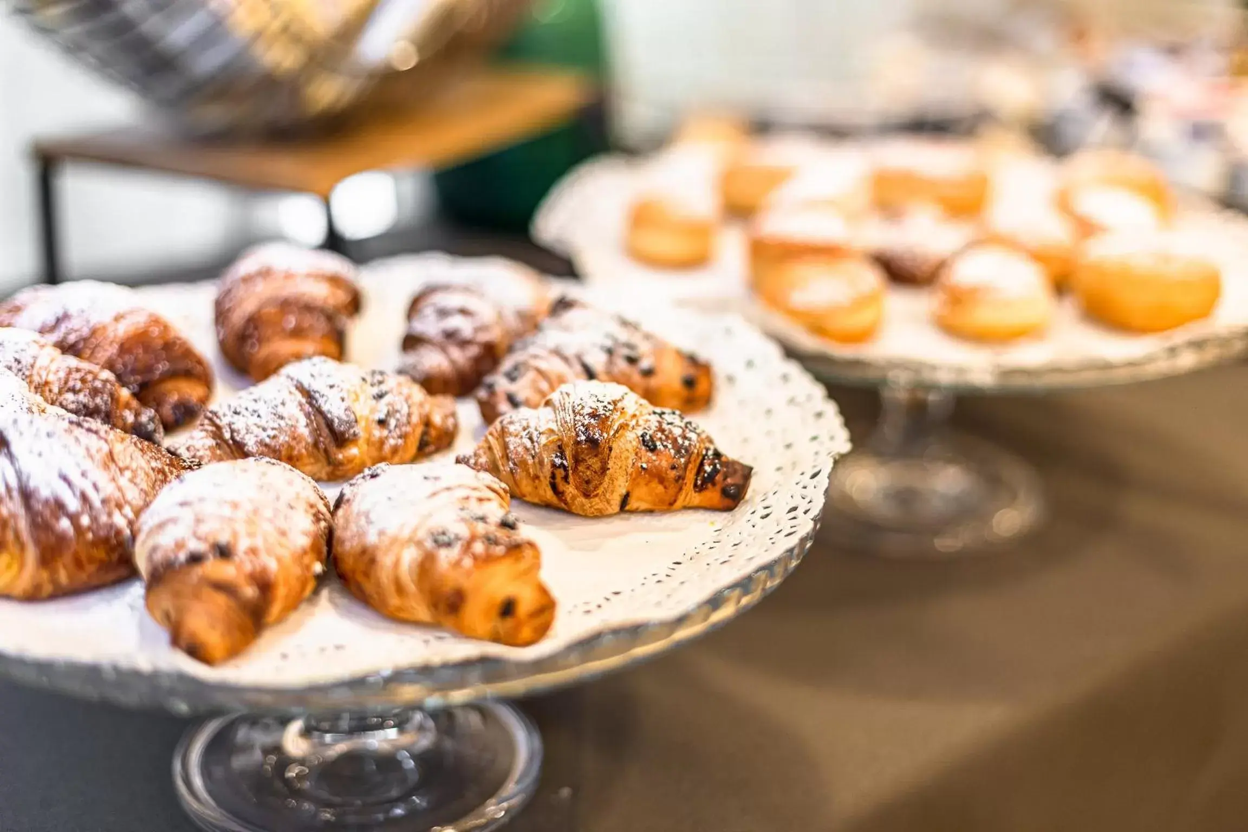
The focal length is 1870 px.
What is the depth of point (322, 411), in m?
0.708
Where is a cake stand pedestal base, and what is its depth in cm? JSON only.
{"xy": [929, 487], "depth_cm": 100.6}
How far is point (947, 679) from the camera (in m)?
0.813
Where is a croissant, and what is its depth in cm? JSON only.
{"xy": [609, 454], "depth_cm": 68.7}
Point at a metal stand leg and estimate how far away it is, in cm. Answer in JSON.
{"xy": [49, 220], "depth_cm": 102.5}
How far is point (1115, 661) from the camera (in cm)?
82.7
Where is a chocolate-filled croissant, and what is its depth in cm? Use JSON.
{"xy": [325, 421], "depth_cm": 70.8}
